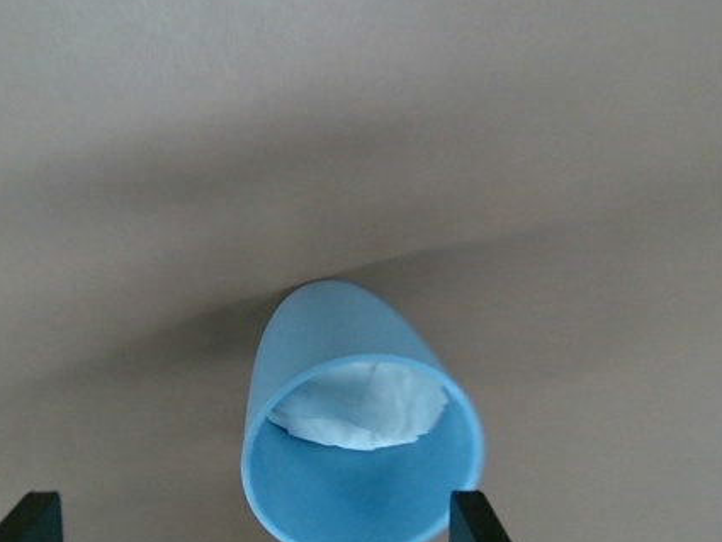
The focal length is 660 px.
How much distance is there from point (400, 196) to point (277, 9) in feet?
0.310

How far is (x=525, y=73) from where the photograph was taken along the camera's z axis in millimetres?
286

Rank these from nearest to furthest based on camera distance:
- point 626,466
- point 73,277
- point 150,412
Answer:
point 73,277
point 150,412
point 626,466

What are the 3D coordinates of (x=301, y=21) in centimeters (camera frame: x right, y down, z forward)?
(-2.4, -10.1, 26.3)

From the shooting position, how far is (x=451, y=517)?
0.149 metres

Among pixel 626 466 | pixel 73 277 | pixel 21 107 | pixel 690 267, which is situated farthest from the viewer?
pixel 626 466

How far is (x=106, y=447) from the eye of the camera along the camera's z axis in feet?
1.021

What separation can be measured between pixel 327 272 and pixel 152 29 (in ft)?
0.417

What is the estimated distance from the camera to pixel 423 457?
0.264m

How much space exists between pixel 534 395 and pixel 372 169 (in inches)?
5.70

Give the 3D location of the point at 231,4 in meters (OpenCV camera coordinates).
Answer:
(-0.051, -0.106, 0.256)

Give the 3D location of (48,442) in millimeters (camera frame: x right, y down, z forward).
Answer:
(-151, 83, 305)

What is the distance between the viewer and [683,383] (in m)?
0.355

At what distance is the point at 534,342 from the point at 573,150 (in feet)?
0.309

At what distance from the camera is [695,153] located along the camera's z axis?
0.312 meters

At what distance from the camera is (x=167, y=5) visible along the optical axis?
25.2 centimetres

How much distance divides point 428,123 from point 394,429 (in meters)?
0.130

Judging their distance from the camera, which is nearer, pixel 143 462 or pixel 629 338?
pixel 143 462

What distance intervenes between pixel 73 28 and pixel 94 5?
0.012 meters

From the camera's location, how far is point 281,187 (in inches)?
11.18

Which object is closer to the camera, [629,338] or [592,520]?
[629,338]

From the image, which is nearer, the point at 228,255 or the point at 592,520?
the point at 228,255

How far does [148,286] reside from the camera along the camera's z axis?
0.288 m
